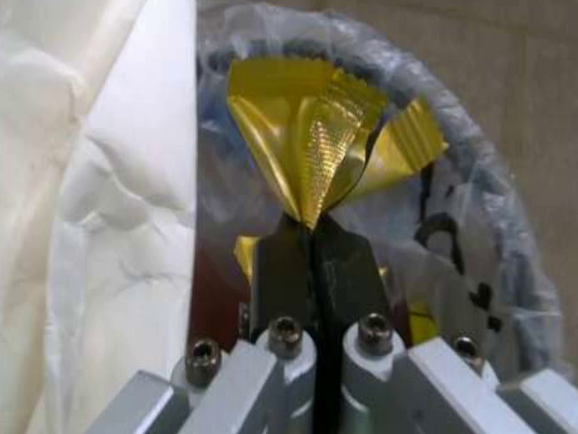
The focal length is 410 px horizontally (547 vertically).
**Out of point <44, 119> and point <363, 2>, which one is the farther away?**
point <363, 2>

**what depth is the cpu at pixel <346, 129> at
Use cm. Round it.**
I can't find the cpu in this picture.

